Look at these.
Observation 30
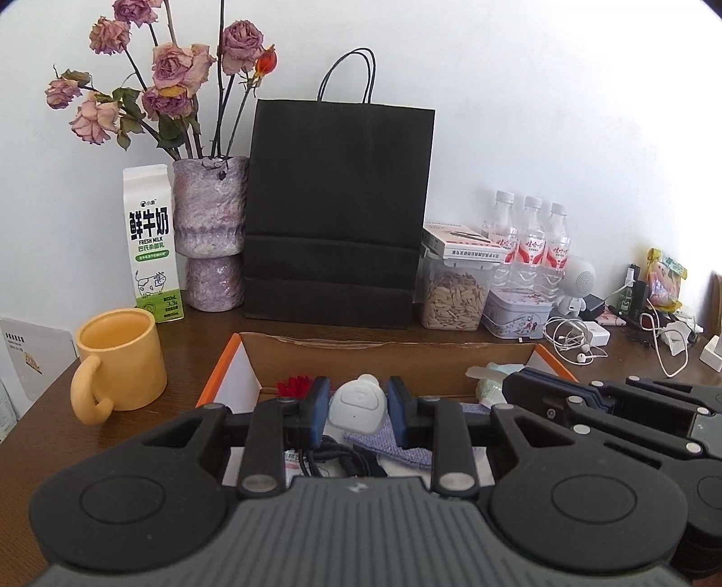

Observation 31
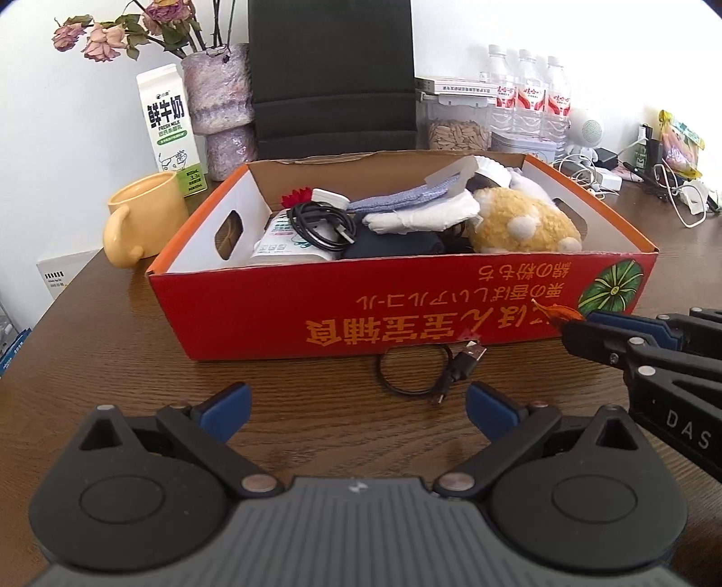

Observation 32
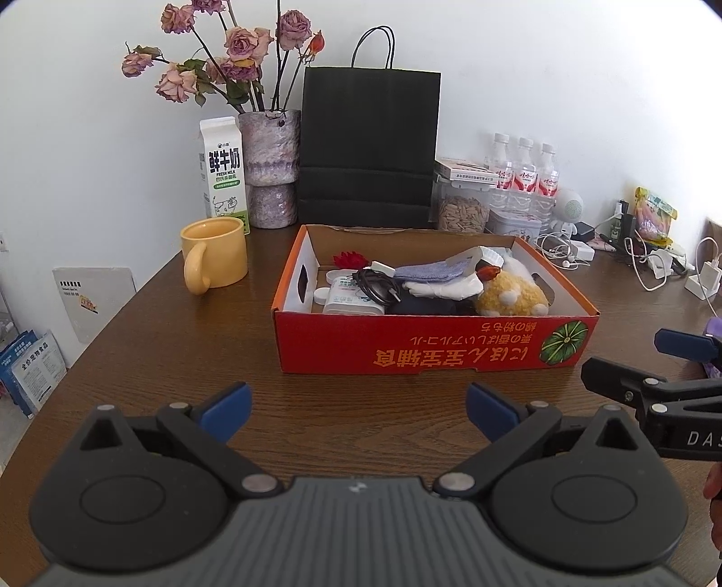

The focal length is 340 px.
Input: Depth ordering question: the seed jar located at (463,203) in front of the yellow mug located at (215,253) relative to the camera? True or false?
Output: False
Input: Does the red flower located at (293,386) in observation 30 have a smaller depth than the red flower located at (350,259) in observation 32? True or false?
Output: True
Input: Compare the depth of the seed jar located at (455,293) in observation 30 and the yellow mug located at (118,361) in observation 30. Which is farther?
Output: The seed jar
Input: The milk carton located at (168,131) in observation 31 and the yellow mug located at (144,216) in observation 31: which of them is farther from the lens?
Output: The milk carton
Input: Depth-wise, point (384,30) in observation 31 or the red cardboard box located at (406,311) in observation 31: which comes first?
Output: The red cardboard box located at (406,311) in observation 31
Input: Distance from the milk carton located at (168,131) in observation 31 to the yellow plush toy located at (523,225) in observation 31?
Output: 51.3 centimetres
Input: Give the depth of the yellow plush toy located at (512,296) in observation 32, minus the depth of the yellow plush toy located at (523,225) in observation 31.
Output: 12.8 centimetres
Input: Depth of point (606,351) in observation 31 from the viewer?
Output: 11.8 centimetres
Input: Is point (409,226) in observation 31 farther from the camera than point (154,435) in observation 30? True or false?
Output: True
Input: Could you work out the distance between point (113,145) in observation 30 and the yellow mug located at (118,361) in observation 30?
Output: 50.5 centimetres
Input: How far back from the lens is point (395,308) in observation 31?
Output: 17.8 centimetres
